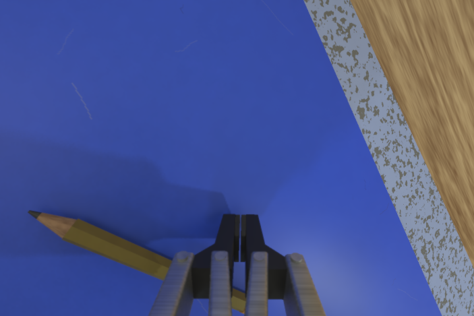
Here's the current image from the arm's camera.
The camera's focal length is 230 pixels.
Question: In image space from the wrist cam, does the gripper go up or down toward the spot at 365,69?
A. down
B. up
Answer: B

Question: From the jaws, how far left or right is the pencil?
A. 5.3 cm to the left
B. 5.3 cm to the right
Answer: A

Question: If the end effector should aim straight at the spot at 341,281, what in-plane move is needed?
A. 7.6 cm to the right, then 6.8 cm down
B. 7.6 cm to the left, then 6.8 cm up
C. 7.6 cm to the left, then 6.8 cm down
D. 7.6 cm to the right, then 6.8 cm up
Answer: A

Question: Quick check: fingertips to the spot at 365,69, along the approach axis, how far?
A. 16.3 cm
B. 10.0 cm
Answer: B

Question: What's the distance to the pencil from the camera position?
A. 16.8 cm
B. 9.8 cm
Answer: B

